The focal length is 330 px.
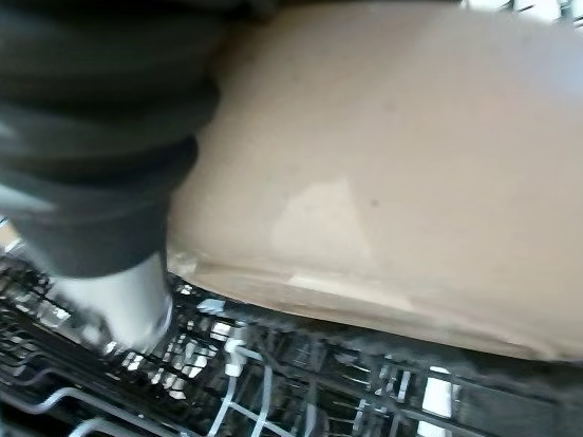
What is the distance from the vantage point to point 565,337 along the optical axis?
89 millimetres

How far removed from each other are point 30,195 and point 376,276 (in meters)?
0.08

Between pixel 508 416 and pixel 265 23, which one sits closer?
pixel 265 23

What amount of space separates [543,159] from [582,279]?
31mm

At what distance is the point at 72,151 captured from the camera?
6.0 cm

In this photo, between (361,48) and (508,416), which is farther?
(508,416)

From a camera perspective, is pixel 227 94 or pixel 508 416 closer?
pixel 227 94

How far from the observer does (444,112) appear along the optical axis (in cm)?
8.0

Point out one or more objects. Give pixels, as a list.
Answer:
- plate (396, 169)
- rack wires (259, 401)

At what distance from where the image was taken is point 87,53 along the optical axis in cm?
5.1

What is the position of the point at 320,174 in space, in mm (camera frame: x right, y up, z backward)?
(7, 11, -88)

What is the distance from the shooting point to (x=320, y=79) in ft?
0.27

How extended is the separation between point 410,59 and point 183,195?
0.223 feet

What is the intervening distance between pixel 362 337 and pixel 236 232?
2.78 inches

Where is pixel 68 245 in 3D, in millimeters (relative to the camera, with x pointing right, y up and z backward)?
(-52, -6, -74)

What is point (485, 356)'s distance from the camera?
0.358 ft

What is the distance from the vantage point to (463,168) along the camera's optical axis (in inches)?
3.14

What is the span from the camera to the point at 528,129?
76 mm
